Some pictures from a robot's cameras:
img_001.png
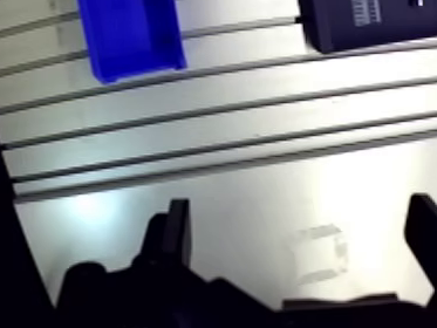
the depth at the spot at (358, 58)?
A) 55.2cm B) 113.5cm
A
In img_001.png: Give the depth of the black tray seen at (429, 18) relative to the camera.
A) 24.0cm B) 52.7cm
B
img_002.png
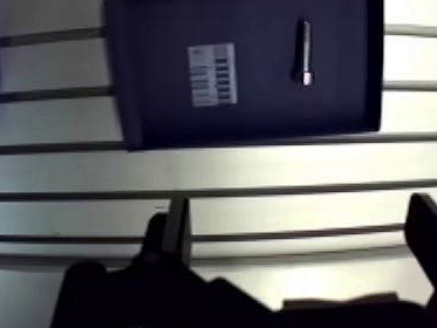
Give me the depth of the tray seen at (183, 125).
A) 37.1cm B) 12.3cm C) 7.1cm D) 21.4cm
A
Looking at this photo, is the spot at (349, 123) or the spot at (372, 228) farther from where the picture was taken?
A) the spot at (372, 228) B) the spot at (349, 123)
A
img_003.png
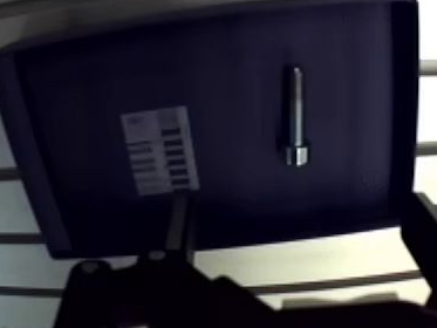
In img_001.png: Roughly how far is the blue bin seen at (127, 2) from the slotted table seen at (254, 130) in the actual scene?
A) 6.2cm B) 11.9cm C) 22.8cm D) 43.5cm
C
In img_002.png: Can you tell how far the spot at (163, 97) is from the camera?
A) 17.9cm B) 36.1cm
B
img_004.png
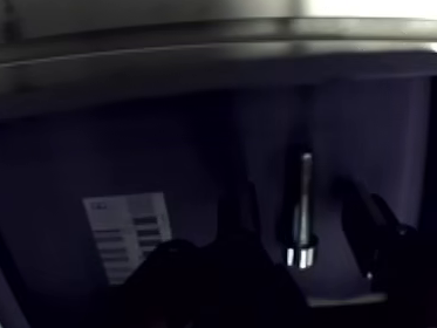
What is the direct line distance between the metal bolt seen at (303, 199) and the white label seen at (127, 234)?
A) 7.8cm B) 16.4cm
A
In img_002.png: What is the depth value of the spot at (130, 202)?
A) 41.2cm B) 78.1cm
A
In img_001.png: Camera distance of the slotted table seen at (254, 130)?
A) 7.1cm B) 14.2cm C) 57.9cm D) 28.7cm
C
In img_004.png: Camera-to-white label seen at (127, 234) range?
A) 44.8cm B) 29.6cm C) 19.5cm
C
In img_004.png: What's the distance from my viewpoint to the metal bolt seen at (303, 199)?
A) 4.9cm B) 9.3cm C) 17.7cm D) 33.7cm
C
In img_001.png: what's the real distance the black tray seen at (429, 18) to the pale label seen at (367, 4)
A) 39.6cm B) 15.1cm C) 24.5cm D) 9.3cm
D
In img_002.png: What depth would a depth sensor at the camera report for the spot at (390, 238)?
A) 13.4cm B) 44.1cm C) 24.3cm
B
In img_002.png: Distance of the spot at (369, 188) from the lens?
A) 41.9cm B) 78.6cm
A
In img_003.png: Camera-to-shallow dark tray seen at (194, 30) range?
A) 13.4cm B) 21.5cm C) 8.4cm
B
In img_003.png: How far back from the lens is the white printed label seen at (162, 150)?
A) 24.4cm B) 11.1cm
A
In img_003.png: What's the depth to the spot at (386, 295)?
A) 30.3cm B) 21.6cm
A
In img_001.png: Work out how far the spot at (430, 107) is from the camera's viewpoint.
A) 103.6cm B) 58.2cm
B
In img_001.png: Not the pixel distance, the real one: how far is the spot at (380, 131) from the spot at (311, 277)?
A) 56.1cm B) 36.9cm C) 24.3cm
C
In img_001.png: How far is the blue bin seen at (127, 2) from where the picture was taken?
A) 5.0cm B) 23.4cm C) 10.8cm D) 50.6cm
D
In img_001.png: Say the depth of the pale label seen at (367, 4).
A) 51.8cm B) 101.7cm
A
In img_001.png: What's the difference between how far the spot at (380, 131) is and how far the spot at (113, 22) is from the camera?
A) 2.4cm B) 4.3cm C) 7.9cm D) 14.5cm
C
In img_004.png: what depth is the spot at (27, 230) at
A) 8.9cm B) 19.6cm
B
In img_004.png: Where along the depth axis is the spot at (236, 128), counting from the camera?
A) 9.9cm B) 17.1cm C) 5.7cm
B
